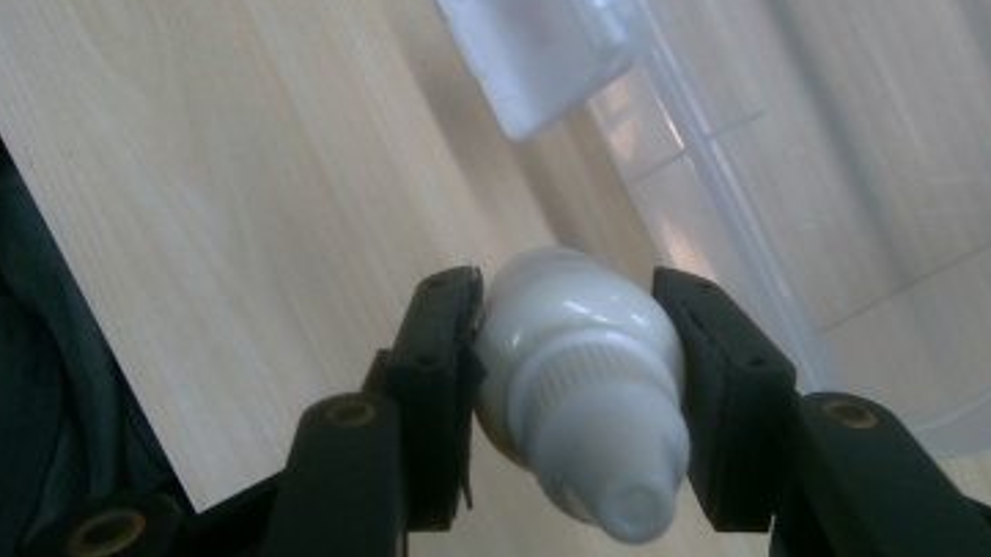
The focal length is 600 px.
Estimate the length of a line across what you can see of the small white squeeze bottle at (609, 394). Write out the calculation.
Real span: about 2.8 cm
Edge pixels: (478, 400), (681, 391)
Span in the image = sqrt((681 - 478)^2 + (400 - 391)^2) = 203 px
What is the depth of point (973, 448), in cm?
25.8
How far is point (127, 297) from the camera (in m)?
0.237
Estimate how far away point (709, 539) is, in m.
0.254
